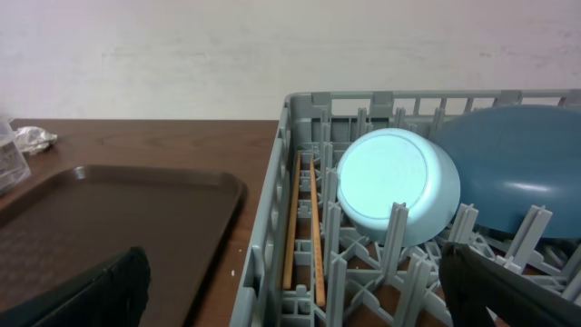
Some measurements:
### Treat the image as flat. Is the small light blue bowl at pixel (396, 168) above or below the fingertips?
In the image, the small light blue bowl at pixel (396, 168) is above the fingertips.

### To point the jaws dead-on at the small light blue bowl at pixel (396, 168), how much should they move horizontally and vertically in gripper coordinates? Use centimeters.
In the gripper frame, pointing the fingers straight at the small light blue bowl at pixel (396, 168) calls for a shift of 9.6 centimeters to the right and 4.4 centimeters down.

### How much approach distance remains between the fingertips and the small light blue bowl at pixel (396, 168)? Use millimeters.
168 millimeters along the approach axis.

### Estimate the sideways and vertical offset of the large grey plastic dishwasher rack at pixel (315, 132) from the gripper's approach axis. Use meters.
To line the gripper up with the large grey plastic dishwasher rack at pixel (315, 132) in its own frame, it should move 0.042 meters to the right and 0.085 meters down.

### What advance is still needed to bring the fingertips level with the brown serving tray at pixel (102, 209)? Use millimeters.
The brown serving tray at pixel (102, 209) is 252 millimeters ahead.

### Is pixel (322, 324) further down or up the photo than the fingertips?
In the photo, pixel (322, 324) appears further down.

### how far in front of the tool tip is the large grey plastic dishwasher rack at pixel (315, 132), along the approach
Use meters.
Looks like 0.389 meters.

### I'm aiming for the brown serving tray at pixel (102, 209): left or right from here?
Left, no doubt.

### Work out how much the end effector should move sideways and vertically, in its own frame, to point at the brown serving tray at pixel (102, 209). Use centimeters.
The alignment correction needed for the brown serving tray at pixel (102, 209) in the end effector's frame is 24.7 centimeters to the left and 14.6 centimeters down.

